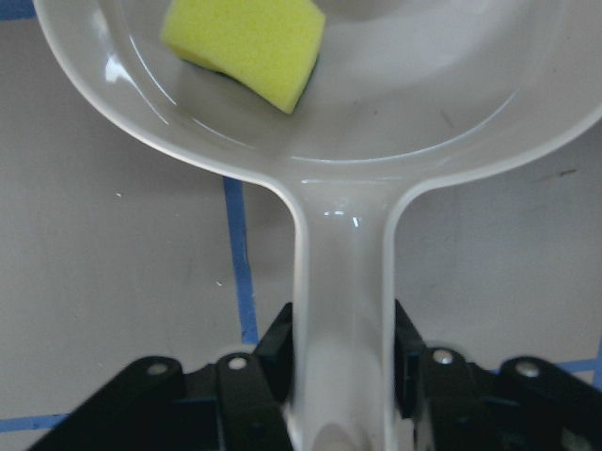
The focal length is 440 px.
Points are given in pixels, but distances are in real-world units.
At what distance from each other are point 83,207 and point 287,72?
0.461 ft

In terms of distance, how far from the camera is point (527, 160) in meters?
0.137

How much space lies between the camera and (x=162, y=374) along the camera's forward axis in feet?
0.326

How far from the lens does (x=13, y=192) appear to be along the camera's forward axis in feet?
0.764

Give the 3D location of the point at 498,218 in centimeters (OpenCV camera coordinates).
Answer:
(11.2, -0.3, 26.1)

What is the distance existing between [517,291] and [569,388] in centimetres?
19.6

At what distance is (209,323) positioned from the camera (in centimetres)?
26.6

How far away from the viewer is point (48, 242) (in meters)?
0.243

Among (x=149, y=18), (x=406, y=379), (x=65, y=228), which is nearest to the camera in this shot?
(x=406, y=379)

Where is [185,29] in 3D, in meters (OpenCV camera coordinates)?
(-0.047, -0.075, 0.170)

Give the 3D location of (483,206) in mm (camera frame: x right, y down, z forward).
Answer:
(103, -10, 258)

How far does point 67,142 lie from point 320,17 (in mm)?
146

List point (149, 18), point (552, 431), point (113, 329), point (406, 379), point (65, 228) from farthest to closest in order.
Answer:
point (113, 329) > point (65, 228) > point (149, 18) > point (406, 379) > point (552, 431)

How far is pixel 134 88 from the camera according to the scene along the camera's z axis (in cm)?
17.3

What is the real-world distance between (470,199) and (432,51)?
0.097m

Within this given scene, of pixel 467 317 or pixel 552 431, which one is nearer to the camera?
pixel 552 431

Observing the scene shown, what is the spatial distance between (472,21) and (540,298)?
0.180 m

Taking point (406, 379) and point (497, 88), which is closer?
point (406, 379)

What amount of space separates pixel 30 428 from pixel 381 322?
0.871ft

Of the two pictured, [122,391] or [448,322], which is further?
[448,322]

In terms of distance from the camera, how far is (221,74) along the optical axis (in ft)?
0.629

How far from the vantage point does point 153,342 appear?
0.267 metres

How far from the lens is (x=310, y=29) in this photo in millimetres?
171
